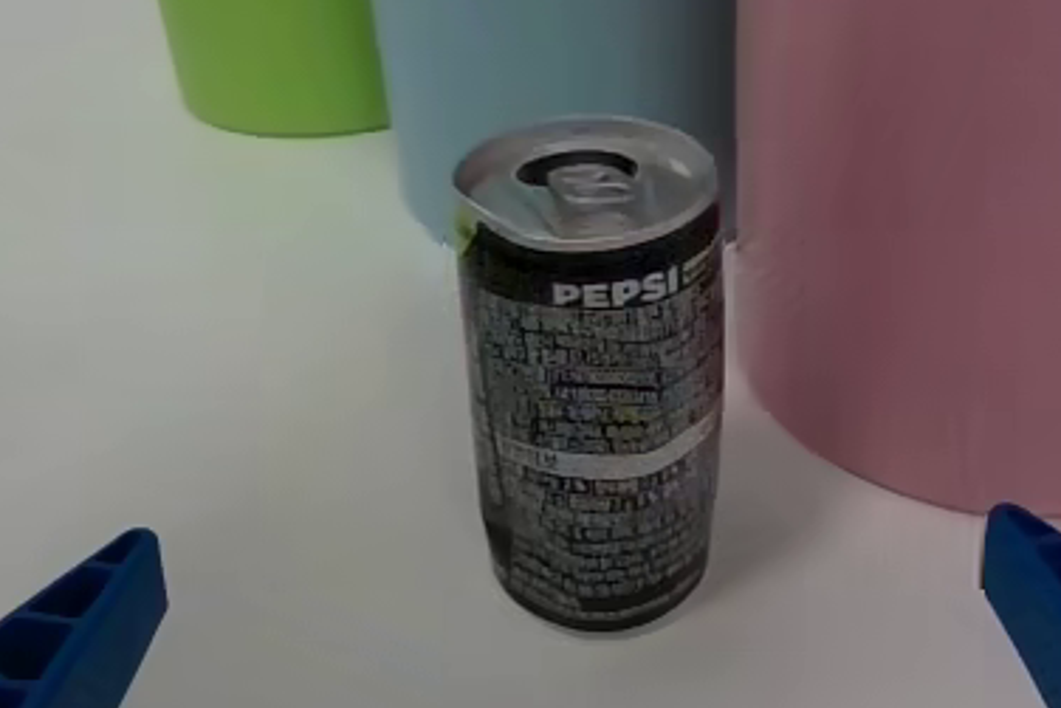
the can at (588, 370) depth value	8 inches
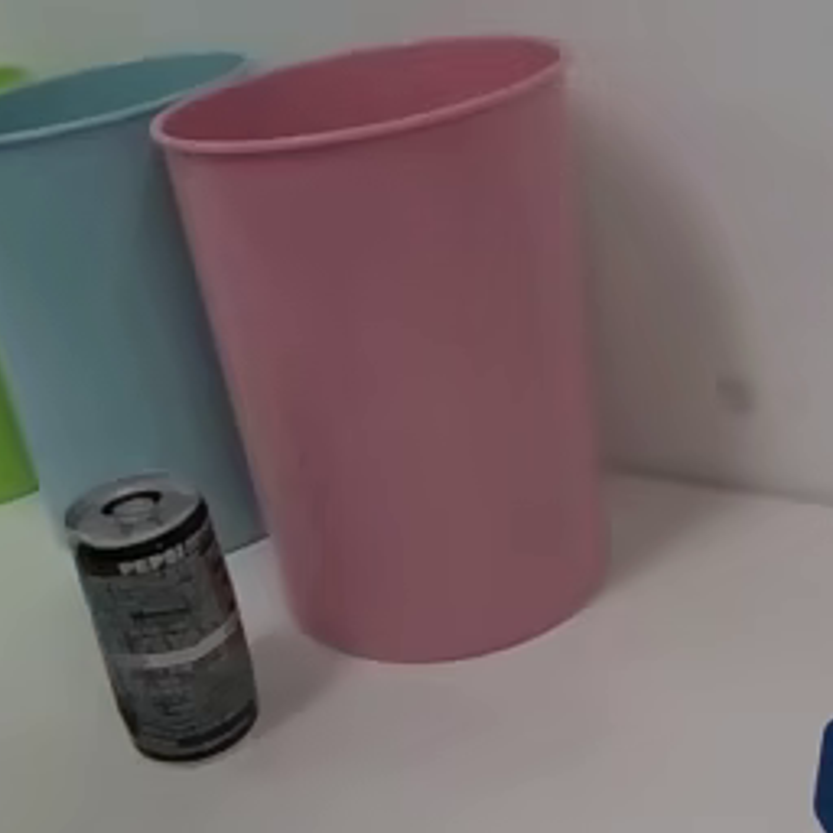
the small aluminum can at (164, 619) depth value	18 inches
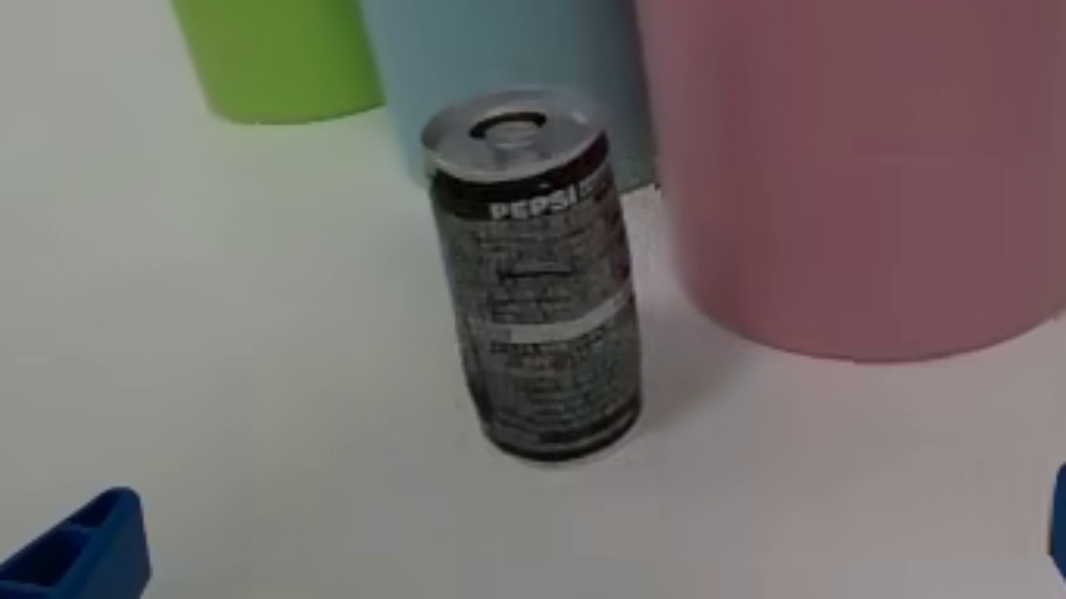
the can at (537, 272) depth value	13 inches
